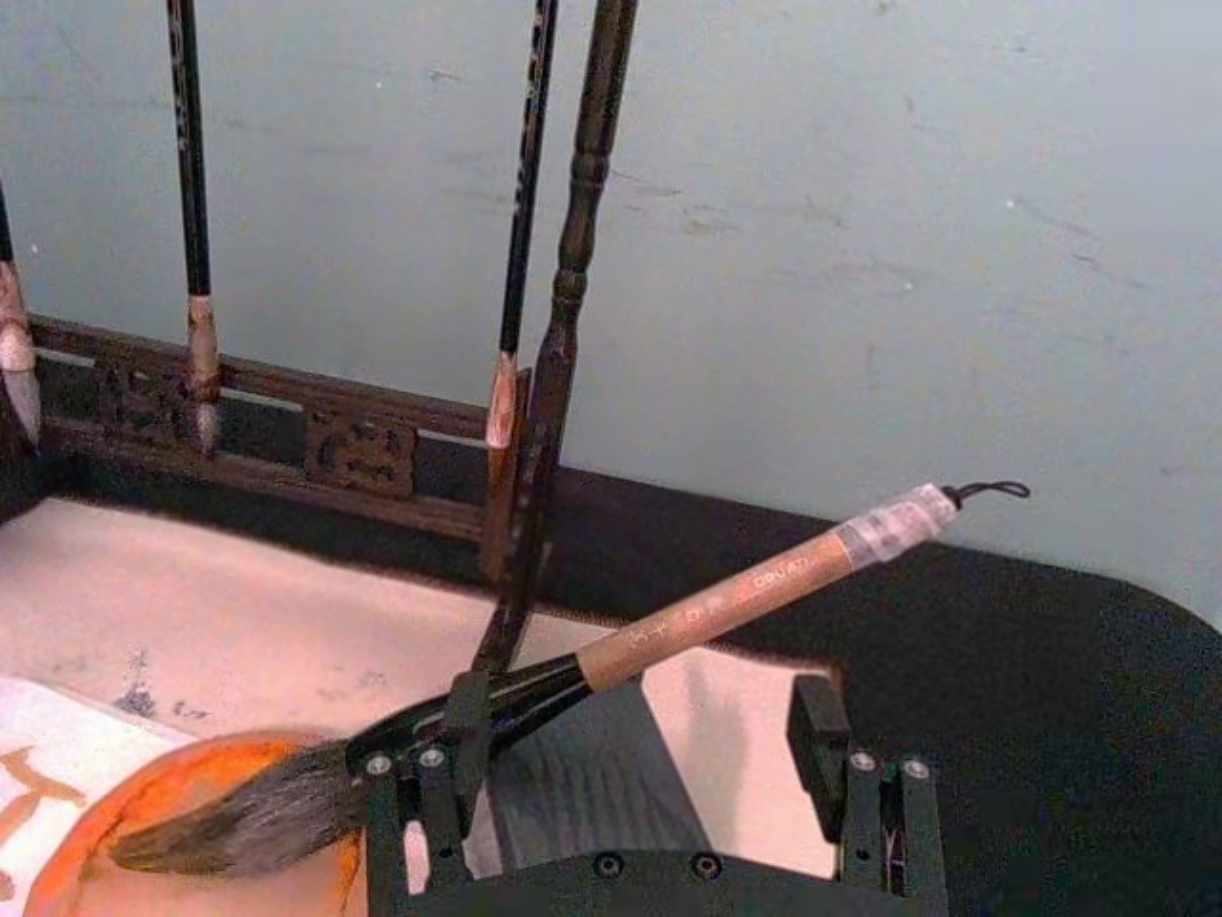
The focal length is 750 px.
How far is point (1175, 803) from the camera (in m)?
0.316
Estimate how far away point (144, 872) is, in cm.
21.2
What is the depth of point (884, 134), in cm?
39.1
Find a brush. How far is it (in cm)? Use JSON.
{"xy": [302, 803], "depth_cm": 21.2}
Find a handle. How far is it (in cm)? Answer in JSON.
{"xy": [919, 514], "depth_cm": 20.7}
